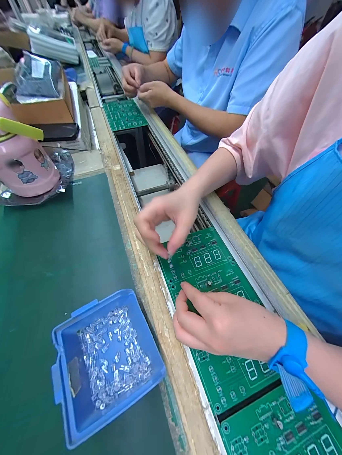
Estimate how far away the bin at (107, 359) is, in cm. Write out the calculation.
Edge pixels: (74, 311), (119, 416)
Real size ≈ 13.4 cm
Size in the image = √((119 - 74)² + (416 - 311)²) = 114 px
Focal length ≈ 160 px
Distance = focal length · real size / size in the image = 160 · 13.4 / 114 = 18.8 cm
